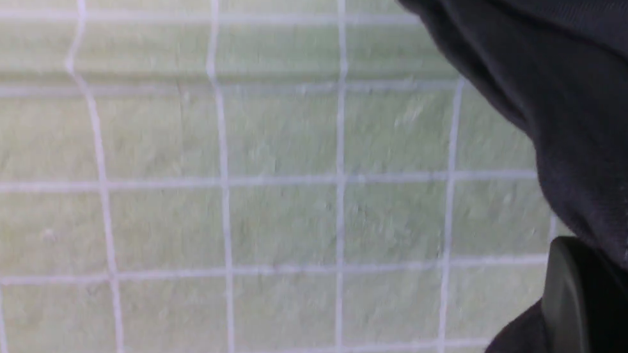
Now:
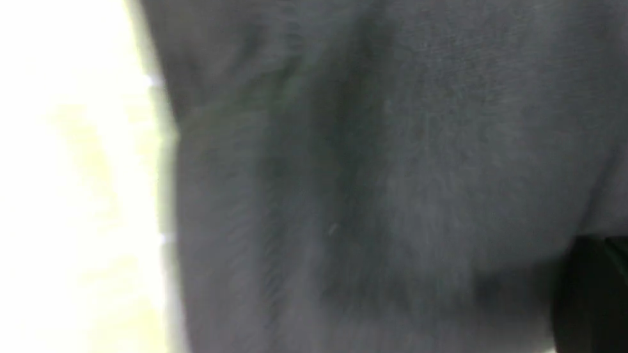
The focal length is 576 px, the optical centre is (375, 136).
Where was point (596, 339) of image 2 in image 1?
on the gripper
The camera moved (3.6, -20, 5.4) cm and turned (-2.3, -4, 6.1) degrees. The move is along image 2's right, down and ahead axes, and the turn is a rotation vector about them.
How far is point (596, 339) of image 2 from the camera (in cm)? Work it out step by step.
Same point in image 1: it moves with the camera, so can't triangulate
Depth ≈ 9.3 cm
